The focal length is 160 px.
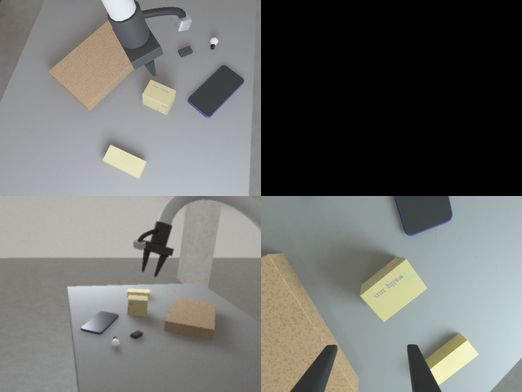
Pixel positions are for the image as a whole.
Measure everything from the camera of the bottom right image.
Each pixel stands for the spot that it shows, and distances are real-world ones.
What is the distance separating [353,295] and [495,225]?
9.77 inches

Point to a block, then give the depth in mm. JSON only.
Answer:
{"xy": [451, 358], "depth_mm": 280}

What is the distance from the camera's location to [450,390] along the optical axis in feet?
1.091

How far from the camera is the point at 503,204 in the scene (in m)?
0.248

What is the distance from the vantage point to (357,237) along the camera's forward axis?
9.16 inches

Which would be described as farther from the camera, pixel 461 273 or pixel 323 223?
pixel 461 273

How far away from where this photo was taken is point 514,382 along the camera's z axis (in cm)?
154.6

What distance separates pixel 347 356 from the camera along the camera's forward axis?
0.281 metres

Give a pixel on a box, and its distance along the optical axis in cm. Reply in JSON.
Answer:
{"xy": [391, 288], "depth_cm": 19.5}

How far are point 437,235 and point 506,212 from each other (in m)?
0.114

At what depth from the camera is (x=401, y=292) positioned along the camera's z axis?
0.198 m

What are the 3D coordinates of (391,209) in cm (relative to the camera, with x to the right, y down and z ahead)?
(0.0, -11.9, 22.9)

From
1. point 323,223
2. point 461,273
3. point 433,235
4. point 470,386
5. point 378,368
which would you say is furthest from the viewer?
point 470,386

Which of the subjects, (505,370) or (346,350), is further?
(505,370)

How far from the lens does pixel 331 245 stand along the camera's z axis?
0.756ft

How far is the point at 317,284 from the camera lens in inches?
9.55

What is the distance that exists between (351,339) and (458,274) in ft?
0.687

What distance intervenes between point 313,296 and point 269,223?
0.111 m

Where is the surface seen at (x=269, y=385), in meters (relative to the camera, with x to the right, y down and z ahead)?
(-0.176, 0.132, 0.235)
